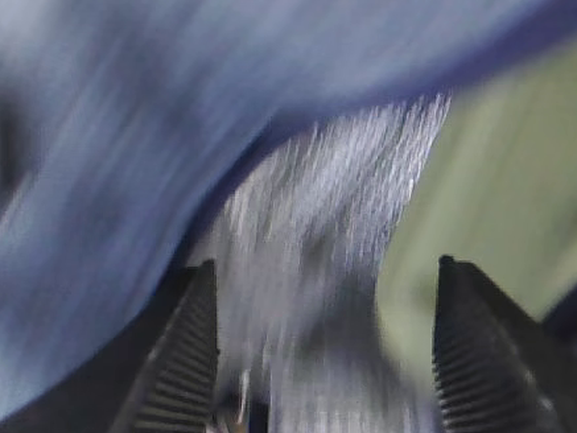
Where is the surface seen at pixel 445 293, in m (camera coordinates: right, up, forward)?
(0.027, -0.013, 0.110)

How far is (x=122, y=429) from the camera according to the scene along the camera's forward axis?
73 millimetres

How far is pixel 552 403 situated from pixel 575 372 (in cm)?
1.0

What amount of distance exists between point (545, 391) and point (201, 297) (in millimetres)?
56

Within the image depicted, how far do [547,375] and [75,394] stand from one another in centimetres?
5.6

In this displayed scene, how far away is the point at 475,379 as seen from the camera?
9.5 centimetres

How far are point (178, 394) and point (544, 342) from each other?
0.171 ft

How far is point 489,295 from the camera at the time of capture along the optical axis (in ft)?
0.332

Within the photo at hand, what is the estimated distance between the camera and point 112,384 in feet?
0.266

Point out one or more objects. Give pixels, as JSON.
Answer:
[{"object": "lunch box lid", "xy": [536, 164]}]

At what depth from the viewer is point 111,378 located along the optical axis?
82 mm

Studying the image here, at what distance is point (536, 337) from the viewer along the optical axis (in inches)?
3.54

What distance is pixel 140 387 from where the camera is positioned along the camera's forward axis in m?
0.081

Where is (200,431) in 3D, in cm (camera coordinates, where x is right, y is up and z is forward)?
(-1.4, -3.5, 11.1)

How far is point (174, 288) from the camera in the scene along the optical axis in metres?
0.106
